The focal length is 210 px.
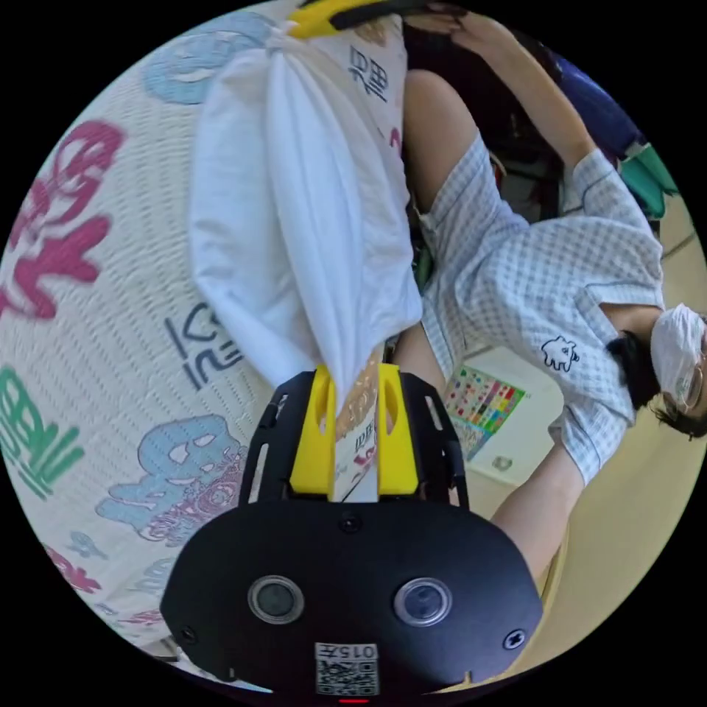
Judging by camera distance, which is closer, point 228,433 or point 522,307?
point 228,433

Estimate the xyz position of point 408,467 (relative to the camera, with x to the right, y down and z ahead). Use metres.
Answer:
(0.018, 0.038, 0.066)

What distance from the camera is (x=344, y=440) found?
404 mm

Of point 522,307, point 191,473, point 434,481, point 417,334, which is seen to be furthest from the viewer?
point 417,334

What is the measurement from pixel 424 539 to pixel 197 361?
7.03 inches

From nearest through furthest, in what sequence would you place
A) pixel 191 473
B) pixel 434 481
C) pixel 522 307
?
pixel 434 481
pixel 191 473
pixel 522 307

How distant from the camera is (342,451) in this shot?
0.413 metres

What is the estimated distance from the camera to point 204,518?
0.547 feet

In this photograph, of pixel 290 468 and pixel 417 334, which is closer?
pixel 290 468

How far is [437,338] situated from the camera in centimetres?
51.8

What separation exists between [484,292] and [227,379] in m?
0.504

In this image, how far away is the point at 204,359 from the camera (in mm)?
139

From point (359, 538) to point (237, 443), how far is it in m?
0.204

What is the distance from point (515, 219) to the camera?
0.332 metres

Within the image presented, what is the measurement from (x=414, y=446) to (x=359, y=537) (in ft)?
0.130

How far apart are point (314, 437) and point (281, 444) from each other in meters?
0.013

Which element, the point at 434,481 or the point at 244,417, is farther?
the point at 244,417

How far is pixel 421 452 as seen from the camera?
0.070 m

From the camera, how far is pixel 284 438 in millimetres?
75

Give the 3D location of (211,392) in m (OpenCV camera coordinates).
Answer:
(-0.127, 0.028, 0.153)

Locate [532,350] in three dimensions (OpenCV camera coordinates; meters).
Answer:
(0.392, -0.022, 0.363)

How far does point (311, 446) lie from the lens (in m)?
0.073

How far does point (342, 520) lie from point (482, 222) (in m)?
0.559
